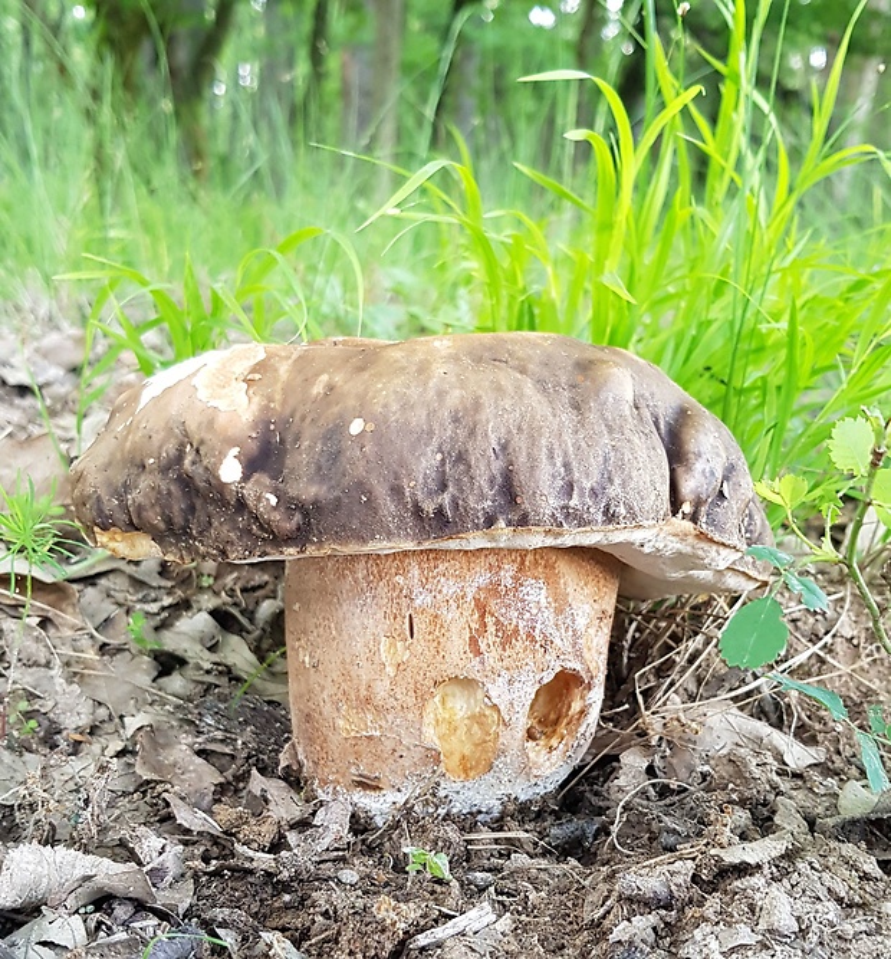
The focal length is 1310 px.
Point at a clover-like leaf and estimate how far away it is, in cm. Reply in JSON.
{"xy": [755, 634], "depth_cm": 29.9}
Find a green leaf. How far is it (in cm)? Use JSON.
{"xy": [815, 695], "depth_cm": 30.5}
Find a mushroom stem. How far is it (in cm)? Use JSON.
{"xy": [447, 669], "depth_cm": 34.2}
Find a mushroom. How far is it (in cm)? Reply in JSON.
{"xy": [430, 535], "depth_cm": 30.0}
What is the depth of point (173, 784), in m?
0.360
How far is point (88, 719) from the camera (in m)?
0.384
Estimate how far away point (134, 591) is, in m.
0.448
